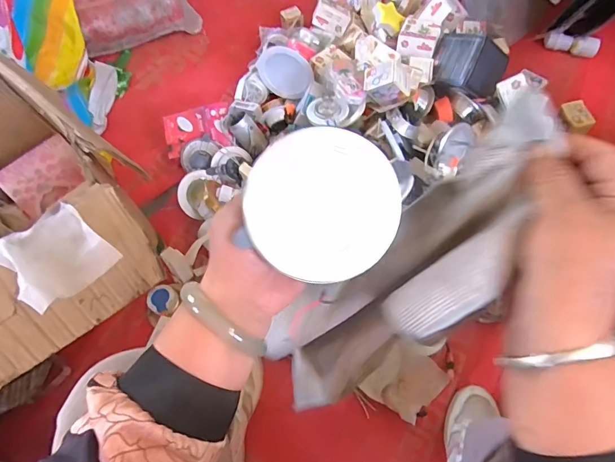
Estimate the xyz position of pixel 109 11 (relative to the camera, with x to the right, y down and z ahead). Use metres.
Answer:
(-0.512, -0.566, 1.059)

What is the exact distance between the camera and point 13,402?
0.753 metres

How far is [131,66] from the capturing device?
1198 mm

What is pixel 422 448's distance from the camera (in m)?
0.714

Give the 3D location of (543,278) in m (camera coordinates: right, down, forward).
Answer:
(0.135, 0.027, 0.234)

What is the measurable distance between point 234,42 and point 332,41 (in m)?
0.383

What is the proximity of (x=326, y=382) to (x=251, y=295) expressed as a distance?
15.1 cm

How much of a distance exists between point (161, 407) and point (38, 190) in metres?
0.716

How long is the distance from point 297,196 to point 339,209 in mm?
29

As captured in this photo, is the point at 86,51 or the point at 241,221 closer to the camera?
the point at 241,221

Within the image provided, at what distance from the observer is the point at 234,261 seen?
0.882 ft

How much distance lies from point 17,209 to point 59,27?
1.750 ft

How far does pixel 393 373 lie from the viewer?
728 mm

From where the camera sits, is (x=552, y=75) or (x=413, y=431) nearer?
(x=413, y=431)

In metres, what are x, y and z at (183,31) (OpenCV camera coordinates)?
(-0.372, -0.597, 1.228)

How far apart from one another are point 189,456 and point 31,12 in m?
1.176

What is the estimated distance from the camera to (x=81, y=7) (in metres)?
1.047

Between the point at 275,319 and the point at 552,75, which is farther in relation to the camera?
the point at 552,75

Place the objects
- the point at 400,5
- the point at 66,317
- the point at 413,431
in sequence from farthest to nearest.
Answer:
the point at 400,5, the point at 413,431, the point at 66,317

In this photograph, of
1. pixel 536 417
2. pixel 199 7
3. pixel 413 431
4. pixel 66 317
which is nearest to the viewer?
pixel 536 417

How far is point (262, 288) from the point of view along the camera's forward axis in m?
0.282

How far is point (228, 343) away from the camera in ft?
0.934

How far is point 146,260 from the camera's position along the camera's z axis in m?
0.575
